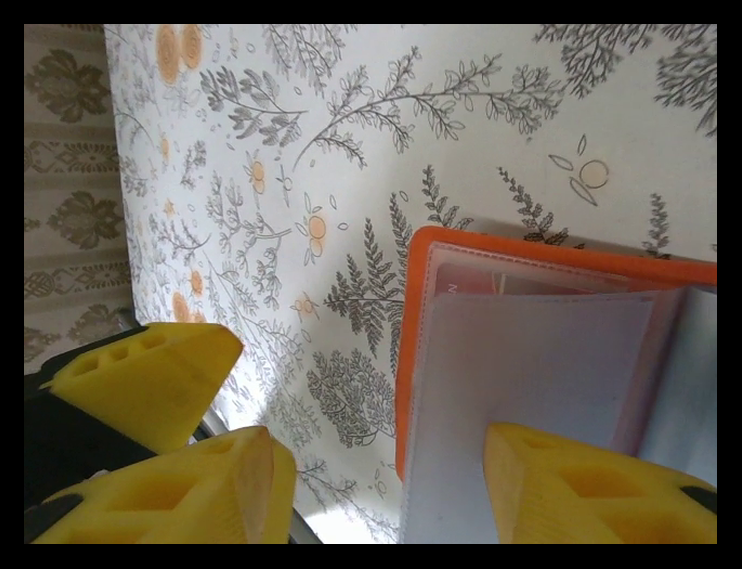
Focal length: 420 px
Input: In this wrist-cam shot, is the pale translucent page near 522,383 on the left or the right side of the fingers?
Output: right
